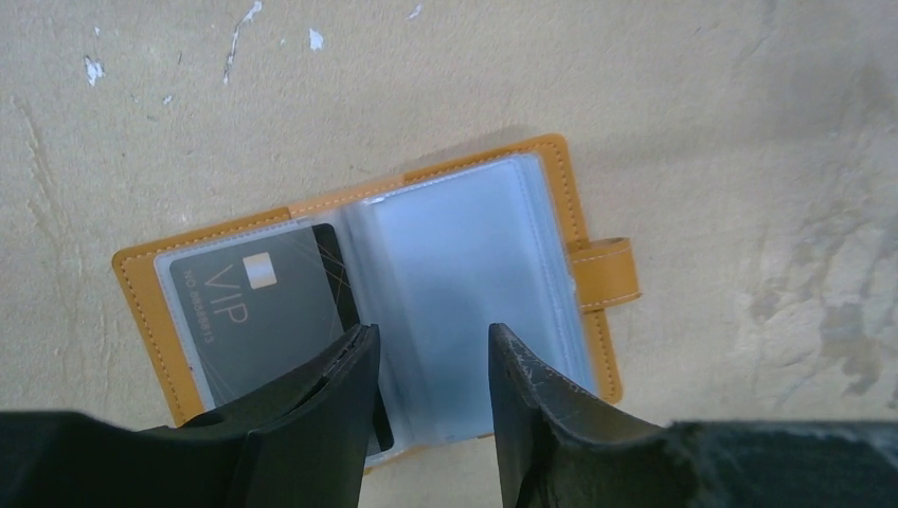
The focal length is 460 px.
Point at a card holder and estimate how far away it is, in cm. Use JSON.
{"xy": [469, 251], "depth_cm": 15.3}
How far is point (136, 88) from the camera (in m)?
0.148
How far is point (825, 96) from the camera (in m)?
0.199
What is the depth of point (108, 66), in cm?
14.6
